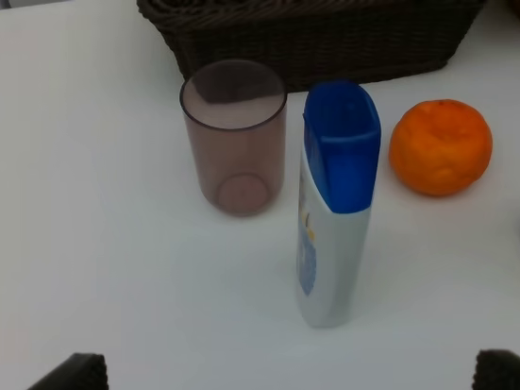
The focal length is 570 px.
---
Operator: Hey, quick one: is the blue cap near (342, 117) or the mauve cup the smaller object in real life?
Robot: the blue cap
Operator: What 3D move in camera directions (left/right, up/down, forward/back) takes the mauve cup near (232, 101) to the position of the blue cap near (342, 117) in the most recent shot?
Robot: 60 millimetres right, 39 millimetres down, 147 millimetres back
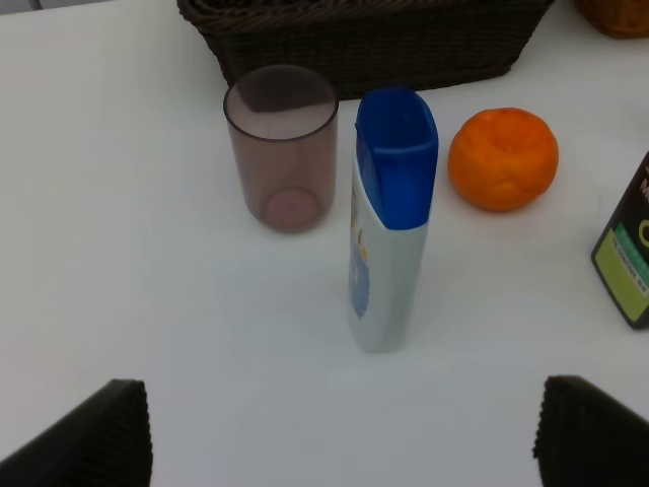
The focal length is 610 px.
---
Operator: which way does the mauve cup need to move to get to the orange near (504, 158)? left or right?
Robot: right
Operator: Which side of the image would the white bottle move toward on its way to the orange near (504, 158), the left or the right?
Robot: right
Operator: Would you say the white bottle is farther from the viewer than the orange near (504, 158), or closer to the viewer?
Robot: closer
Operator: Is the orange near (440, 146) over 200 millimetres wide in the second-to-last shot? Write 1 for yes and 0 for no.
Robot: 0
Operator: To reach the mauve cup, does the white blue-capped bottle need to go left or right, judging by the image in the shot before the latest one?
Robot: left
